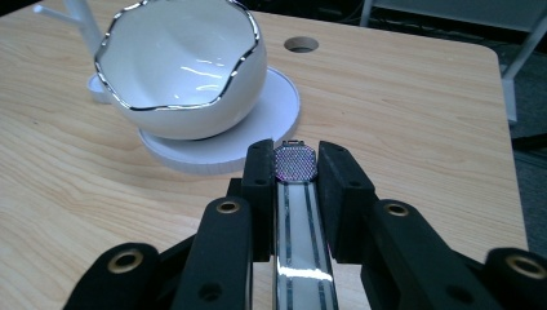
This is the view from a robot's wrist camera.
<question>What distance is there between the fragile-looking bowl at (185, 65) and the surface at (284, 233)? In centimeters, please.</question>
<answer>25.2</answer>
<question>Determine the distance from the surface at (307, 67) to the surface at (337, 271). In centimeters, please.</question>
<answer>25.7</answer>
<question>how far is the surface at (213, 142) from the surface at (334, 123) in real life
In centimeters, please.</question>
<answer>12.4</answer>
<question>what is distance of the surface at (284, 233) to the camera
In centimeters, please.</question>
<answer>8.3</answer>
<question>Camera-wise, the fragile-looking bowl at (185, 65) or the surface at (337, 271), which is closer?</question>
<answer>surface at (337, 271)</answer>
